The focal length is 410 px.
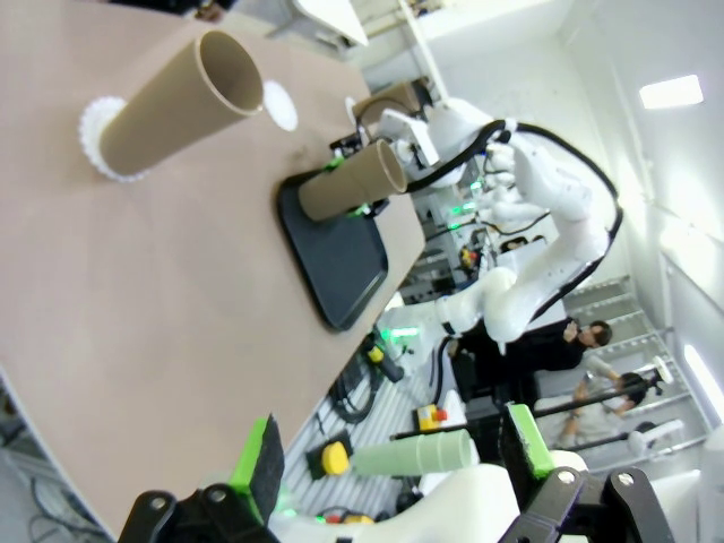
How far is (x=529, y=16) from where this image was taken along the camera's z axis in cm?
327.2

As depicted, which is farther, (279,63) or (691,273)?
(691,273)

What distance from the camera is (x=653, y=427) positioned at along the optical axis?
1157 millimetres

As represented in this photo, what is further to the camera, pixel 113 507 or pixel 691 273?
pixel 691 273

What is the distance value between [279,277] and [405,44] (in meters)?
3.862

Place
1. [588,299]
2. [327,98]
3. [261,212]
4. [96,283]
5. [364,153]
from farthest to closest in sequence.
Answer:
[588,299] → [327,98] → [364,153] → [261,212] → [96,283]

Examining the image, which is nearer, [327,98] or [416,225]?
[327,98]

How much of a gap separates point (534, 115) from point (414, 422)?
4.290 metres

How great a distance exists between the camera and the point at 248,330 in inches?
18.81

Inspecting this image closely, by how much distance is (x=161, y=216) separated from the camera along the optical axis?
39.4cm

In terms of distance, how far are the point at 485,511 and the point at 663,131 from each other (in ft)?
12.346

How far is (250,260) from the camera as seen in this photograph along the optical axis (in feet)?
1.693

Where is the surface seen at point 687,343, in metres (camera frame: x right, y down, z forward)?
(3.279, 0.681, 3.246)

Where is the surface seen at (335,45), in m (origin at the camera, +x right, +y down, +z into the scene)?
(-0.299, -2.333, 3.726)

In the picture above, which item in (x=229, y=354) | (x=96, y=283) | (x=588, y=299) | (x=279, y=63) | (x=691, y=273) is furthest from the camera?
(x=588, y=299)

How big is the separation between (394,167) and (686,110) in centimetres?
316.6

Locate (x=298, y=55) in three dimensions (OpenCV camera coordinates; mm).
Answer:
(-145, -478, 800)

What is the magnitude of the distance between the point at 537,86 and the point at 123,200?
4.934 m

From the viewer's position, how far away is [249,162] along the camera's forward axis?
560 mm

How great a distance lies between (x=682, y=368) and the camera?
9.851 ft

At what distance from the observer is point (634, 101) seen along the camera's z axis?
10.075ft

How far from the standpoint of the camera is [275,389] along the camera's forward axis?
19.34 inches

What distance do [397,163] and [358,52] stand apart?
3762mm
